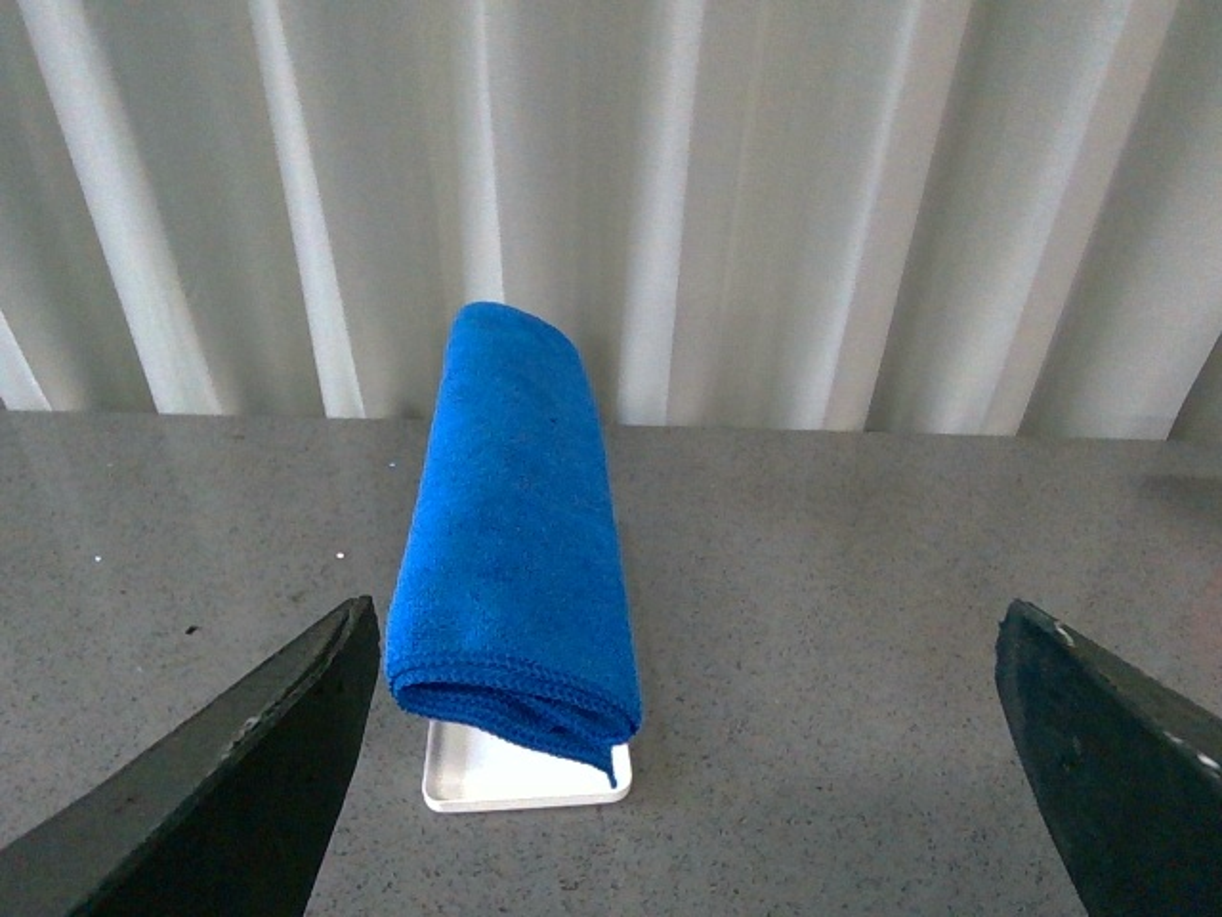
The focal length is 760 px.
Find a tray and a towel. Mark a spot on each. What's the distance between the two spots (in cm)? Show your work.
Tray: at (495, 772), depth ≈ 39.5 cm
Towel: at (512, 535), depth ≈ 33.5 cm
Gap in the image plane ≈ 12.9 cm
Depth gap = 39.5 - 33.5 = 6.0 cm
Total distance = √(gap in the image plane² + depth gap²) = √(12.9² + 6.0²) = 14.2 cm
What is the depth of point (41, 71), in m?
0.58
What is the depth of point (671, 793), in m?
0.39
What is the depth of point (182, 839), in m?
0.06
